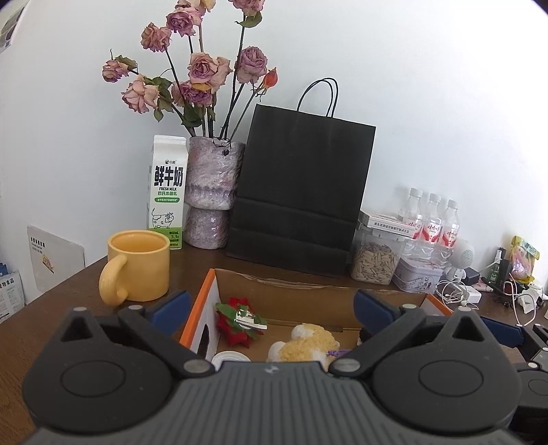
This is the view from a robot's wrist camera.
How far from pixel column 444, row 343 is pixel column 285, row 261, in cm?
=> 47.9 centimetres
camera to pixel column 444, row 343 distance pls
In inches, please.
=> 2.3 inches
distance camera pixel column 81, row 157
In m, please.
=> 0.643 metres
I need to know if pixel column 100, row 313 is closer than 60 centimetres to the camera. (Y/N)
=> Y
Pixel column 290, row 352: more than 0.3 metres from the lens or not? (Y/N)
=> N
